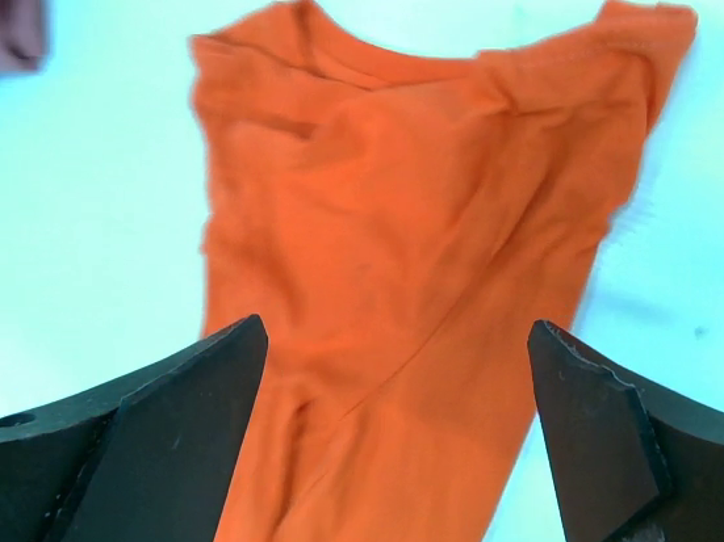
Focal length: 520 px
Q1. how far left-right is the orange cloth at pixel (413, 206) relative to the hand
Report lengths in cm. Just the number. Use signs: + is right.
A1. 0.3

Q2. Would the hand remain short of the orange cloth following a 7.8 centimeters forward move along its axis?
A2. Yep.

